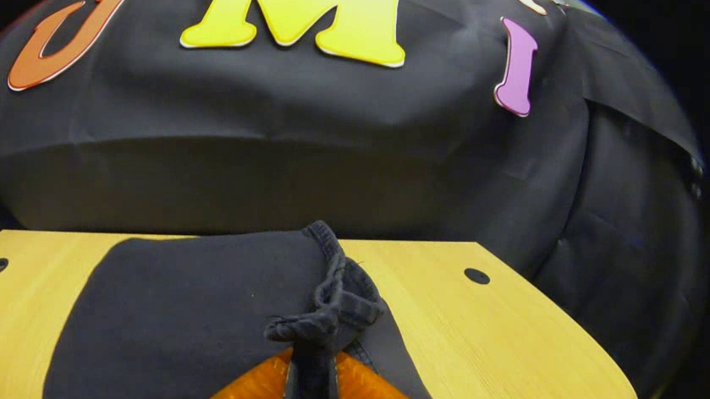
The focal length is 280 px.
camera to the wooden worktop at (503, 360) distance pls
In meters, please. Approx. 0.260 meters.
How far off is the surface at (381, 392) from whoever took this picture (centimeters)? Approx. 8.9 centimeters.
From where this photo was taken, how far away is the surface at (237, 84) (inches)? Approx. 13.3 inches.
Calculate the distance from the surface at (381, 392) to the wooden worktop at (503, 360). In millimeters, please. Approx. 291 millimeters.
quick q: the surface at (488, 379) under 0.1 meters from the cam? Nope.
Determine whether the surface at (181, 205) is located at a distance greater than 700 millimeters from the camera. Nope.
